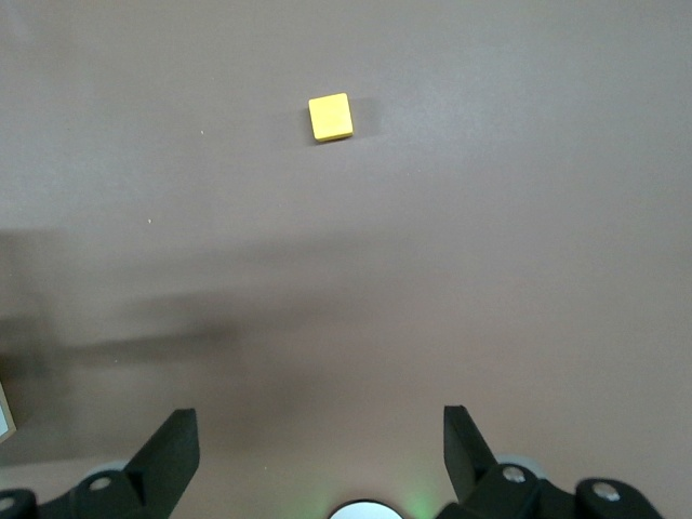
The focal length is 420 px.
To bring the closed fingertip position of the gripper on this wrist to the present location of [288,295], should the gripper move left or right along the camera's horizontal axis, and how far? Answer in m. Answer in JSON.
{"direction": "left", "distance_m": 0.081}

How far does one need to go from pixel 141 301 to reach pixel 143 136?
248 mm

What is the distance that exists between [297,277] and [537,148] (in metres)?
0.386

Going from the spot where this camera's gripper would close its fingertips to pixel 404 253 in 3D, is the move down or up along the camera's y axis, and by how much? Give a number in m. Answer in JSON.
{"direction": "up", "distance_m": 0.071}

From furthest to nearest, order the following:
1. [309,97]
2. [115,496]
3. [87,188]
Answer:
[87,188] > [309,97] > [115,496]

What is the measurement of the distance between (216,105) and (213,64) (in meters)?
0.054

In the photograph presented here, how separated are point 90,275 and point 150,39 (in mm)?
358

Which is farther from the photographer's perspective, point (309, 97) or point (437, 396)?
point (437, 396)

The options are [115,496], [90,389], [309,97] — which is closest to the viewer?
[115,496]

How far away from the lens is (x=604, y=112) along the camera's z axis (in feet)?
1.837

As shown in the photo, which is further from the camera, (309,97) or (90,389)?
(90,389)

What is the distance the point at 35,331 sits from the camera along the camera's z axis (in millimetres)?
667

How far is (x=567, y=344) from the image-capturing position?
63.1 centimetres

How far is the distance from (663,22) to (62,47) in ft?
2.631

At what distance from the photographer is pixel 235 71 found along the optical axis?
0.572m

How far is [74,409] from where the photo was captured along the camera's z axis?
2.280ft

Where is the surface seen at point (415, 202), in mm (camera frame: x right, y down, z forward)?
(95, -83, 598)

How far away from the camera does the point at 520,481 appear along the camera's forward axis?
100mm

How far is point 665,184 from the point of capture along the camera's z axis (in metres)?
0.576

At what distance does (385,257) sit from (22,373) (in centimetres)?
62.7

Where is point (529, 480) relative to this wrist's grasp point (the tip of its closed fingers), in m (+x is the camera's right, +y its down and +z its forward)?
(0.055, -0.006, -0.063)

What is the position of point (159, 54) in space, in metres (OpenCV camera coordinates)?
(-0.261, -0.285, 0.571)

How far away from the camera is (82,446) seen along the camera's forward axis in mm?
709

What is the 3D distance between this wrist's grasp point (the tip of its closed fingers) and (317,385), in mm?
521

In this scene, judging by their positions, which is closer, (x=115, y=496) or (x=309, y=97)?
(x=115, y=496)

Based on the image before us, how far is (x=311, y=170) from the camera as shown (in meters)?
0.595

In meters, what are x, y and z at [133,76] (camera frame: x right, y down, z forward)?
(-0.300, -0.258, 0.578)
